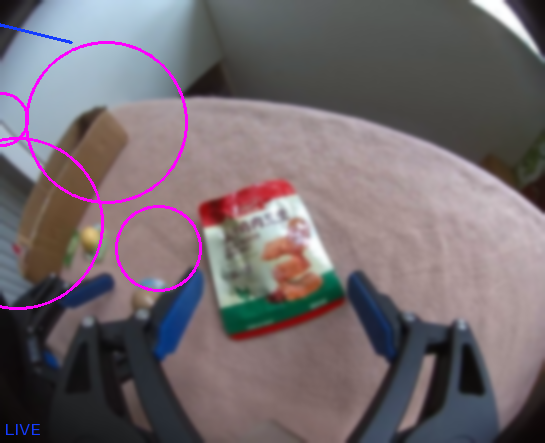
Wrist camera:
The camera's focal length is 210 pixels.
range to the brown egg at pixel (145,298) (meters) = 0.12
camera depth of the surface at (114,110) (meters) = 0.30
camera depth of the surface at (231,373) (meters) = 0.10
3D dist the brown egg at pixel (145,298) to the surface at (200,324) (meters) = 0.04
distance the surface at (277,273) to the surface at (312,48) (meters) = 0.59
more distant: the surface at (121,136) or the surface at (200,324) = surface at (121,136)
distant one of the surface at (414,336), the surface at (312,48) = surface at (312,48)
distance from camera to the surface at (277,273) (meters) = 0.12
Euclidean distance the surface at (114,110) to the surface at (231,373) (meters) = 0.47
